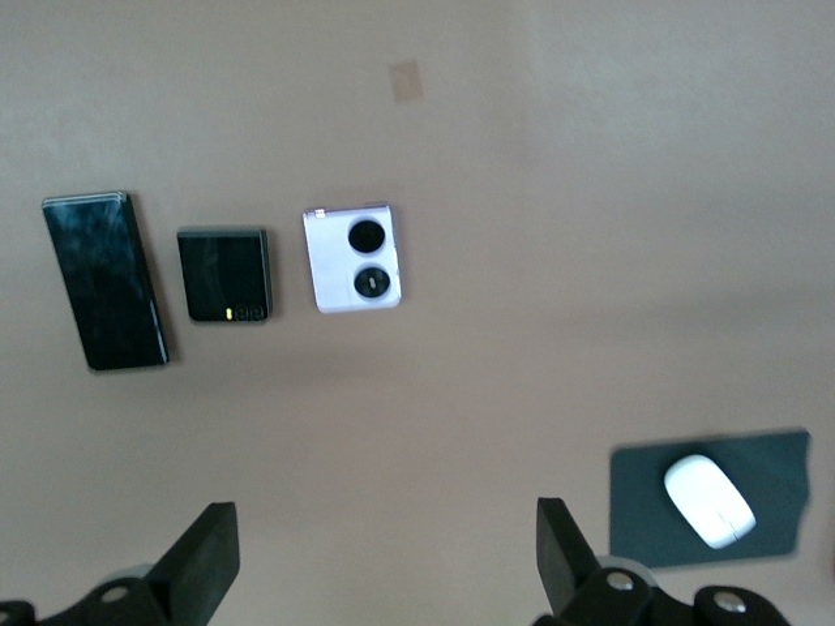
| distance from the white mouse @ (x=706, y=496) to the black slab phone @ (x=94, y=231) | 62 cm |
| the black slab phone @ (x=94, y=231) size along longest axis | 15 cm |
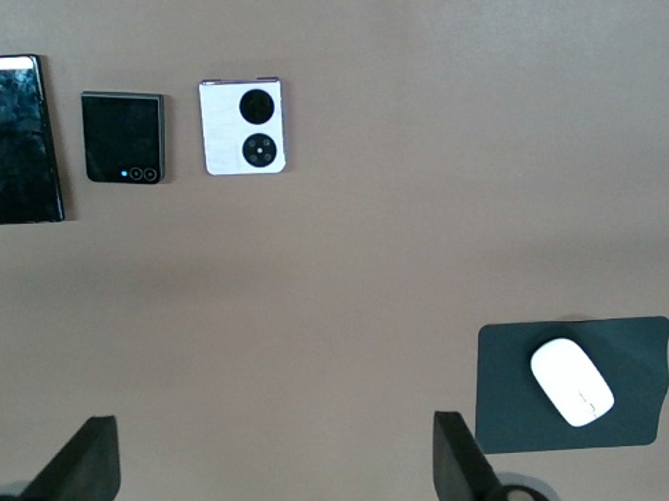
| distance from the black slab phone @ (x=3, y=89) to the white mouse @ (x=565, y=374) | 62 cm |
